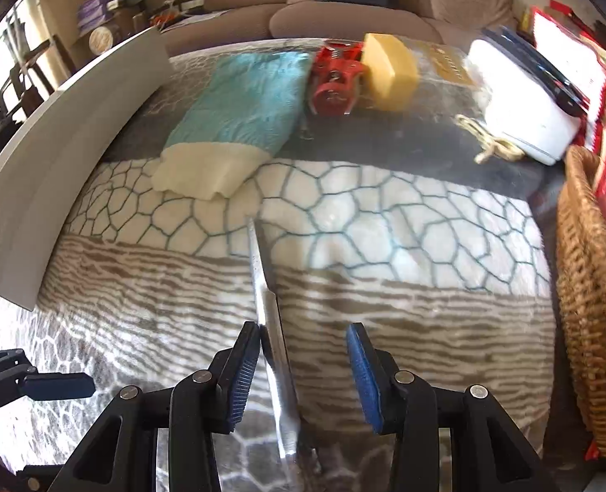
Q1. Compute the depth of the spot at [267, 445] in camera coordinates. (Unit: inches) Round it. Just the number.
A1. 4

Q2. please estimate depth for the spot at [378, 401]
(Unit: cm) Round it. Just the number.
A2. 6

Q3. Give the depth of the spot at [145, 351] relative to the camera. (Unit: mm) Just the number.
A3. 126

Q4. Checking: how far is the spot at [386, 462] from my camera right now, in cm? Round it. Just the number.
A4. 9

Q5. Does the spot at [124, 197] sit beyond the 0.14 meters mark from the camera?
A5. yes

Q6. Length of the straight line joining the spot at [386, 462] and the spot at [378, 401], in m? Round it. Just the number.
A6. 0.07

